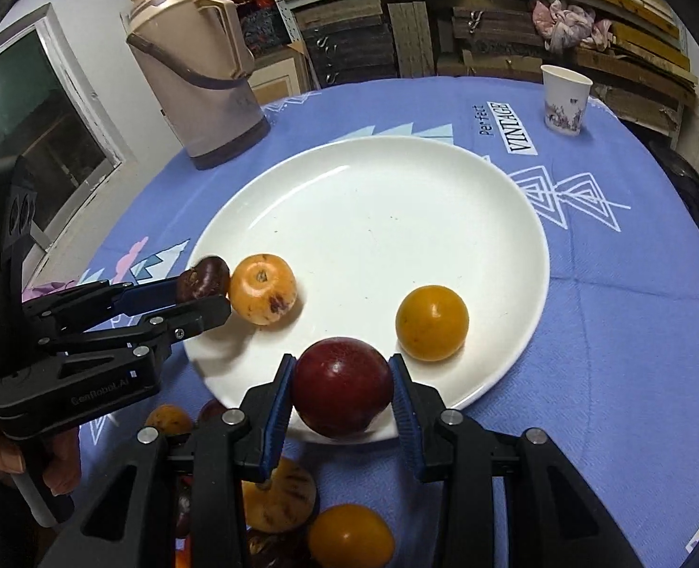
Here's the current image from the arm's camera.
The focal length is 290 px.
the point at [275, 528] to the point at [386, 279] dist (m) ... 0.161
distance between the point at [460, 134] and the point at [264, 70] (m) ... 1.222
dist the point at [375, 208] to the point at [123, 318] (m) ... 0.288
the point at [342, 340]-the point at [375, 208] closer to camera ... point at [342, 340]
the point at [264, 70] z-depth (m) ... 1.040
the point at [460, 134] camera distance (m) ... 0.297
